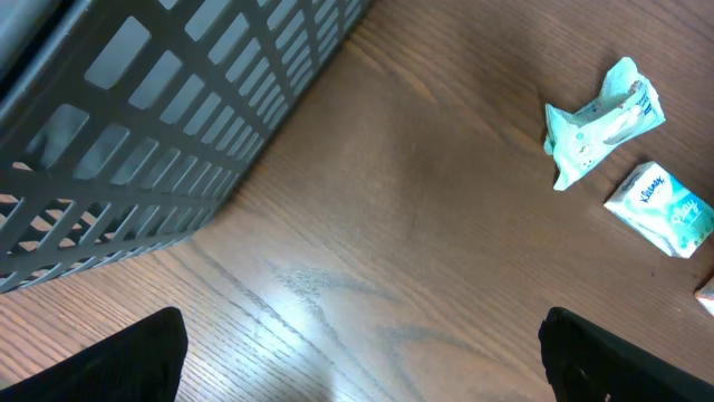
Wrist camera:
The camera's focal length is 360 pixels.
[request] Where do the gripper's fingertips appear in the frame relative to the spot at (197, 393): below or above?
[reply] above
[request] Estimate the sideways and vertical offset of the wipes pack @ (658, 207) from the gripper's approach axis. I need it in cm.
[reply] right by 25.7cm, down by 6.7cm
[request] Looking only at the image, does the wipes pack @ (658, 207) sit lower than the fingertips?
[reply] no
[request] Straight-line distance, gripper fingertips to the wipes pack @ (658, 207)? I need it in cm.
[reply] 33.5cm
